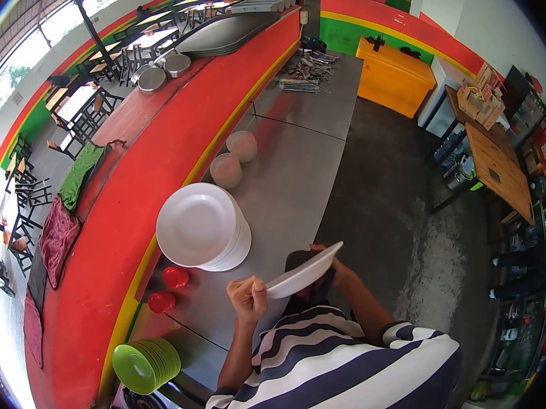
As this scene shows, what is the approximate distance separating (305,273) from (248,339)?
182 mm

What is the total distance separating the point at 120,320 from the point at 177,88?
33.29 inches

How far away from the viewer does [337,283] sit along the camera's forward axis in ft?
1.56

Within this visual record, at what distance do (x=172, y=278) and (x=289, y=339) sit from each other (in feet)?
1.45

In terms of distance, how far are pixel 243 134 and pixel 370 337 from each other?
83.3cm

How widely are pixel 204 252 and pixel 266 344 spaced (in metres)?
0.29

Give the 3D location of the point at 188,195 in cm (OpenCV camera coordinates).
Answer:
(-22.1, -2.4, 51.5)

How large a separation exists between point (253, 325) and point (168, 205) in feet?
1.22

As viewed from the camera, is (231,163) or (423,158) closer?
(231,163)

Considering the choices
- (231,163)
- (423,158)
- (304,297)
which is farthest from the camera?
(423,158)

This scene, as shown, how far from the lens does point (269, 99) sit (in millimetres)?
1086

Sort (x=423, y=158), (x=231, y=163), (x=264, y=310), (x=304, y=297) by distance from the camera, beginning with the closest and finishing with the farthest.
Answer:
1. (x=264, y=310)
2. (x=304, y=297)
3. (x=231, y=163)
4. (x=423, y=158)

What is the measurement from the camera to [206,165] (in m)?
0.79

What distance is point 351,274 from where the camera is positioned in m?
0.44

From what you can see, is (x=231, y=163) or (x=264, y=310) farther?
(x=231, y=163)

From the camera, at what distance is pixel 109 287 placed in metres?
0.48

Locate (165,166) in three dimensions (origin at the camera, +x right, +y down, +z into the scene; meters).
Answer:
(-0.348, -0.125, 0.609)

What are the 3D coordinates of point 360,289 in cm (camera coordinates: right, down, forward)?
(20.1, 19.4, 42.3)

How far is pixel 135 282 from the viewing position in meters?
0.59

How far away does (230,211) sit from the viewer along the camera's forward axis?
0.50 m

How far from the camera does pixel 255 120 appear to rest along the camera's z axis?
1.01 meters

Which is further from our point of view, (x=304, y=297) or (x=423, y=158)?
(x=423, y=158)

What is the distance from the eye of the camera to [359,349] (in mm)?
248
